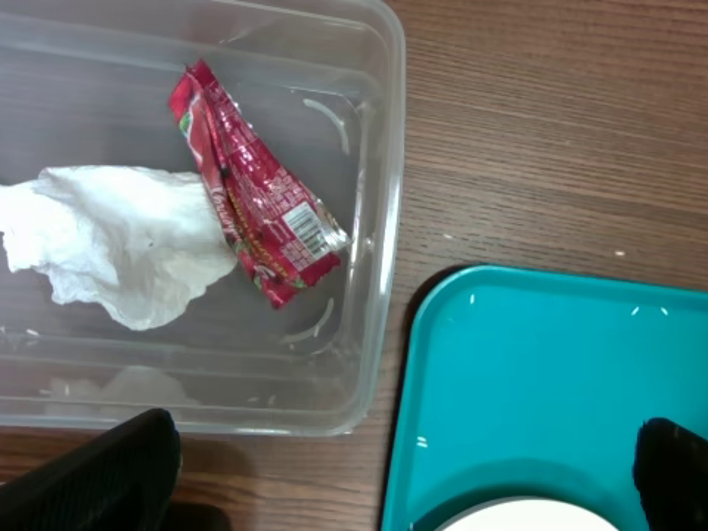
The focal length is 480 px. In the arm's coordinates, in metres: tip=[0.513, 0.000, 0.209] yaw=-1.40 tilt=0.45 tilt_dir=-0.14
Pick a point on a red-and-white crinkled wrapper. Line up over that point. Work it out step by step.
Red-and-white crinkled wrapper: pixel (286, 238)
Where the gripper would land: (368, 339)
Gap right in the picture ≈ -0.043 m
Gap up in the picture ≈ 0.045 m
Picture right, in the arm's axes = (cos(yaw), sin(yaw)) = (cos(-1.40), sin(-1.40)) = (0.170, -0.985)
Picture up, in the arm's axes = (-sin(yaw), cos(yaw)) = (0.985, 0.170)
Move = gap right × picture right + gap up × picture up = -0.043 × (0.170, -0.985) + 0.045 × (0.985, 0.170) = (0.037, 0.050) m
Target = tip + move = (0.513, 0.000) + (0.037, 0.050) = (0.550, 0.050) m
Distance to move = √(0.037² + 0.050²) = 0.062 m
Already lined up (within 0.02 m)? 0.062 ≥ 0.02, so no
